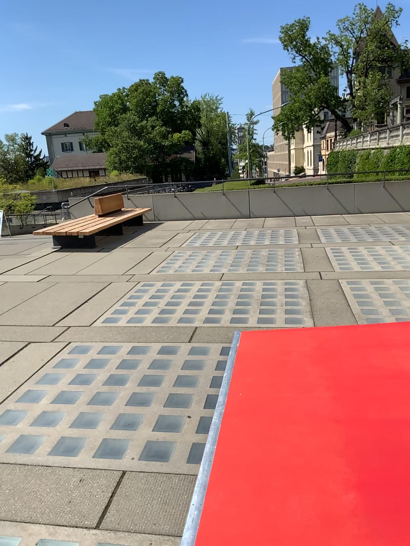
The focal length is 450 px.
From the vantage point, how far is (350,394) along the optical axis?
2779 mm

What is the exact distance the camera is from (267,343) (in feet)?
12.4

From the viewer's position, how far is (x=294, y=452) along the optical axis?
7.60 ft

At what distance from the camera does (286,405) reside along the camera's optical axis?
9.05ft

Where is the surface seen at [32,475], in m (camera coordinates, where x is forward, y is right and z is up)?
(2.35, -0.89, -1.08)

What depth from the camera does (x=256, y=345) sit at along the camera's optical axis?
12.4 ft

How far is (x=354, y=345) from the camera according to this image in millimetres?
3457

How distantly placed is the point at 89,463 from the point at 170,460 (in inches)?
16.8

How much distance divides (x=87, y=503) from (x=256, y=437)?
92cm

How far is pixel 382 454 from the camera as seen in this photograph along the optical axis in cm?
222

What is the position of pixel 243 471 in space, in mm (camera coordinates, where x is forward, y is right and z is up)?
(2227, 193, -1004)

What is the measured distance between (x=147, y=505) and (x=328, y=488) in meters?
0.84

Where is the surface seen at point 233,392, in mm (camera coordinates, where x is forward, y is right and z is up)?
(3025, 191, -837)

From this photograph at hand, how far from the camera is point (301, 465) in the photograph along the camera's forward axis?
87.3 inches

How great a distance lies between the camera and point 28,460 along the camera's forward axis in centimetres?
242
